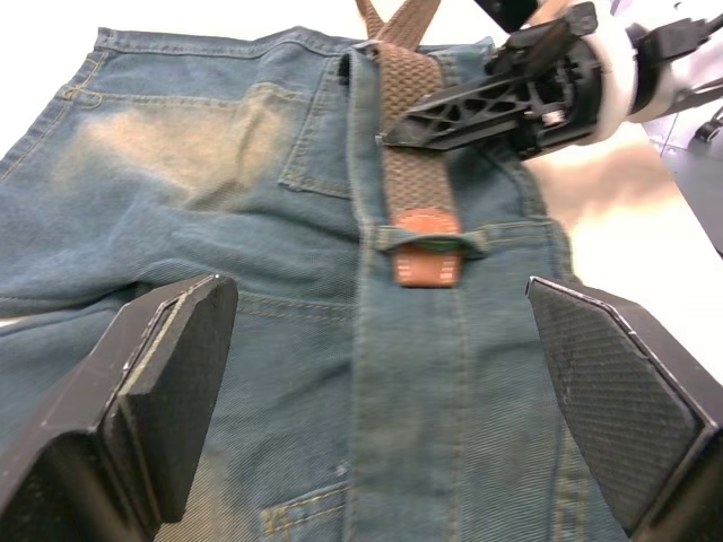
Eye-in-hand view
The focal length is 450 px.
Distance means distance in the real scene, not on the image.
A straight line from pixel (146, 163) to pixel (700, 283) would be 338 millimetres long.
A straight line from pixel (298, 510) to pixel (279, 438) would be 31 millimetres long.
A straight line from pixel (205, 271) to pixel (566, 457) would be 196 millimetres long.
